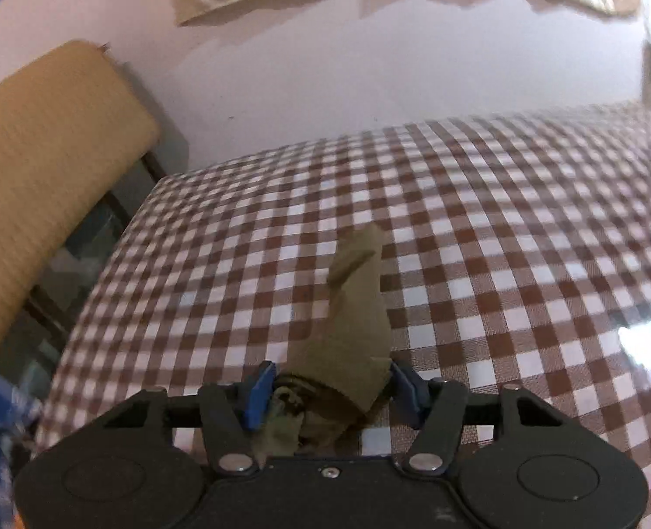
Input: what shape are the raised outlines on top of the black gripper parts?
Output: They are round, like flat discs.
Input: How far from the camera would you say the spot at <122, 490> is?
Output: 39 millimeters
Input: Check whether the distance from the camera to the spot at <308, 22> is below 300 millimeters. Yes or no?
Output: no
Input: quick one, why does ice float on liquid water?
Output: Ice floats because it is less dense than liquid water.
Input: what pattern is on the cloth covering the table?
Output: It has a brown and white checked pattern.
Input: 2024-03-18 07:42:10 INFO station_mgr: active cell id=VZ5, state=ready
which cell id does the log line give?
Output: The active cell id is VZ5.
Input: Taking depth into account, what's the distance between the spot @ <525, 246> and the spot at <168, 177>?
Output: 486 millimeters
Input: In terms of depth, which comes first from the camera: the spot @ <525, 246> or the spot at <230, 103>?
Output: the spot @ <525, 246>
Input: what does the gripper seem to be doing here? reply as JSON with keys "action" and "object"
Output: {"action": "gripping", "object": "crumpled olive-brown cloth-like item"}
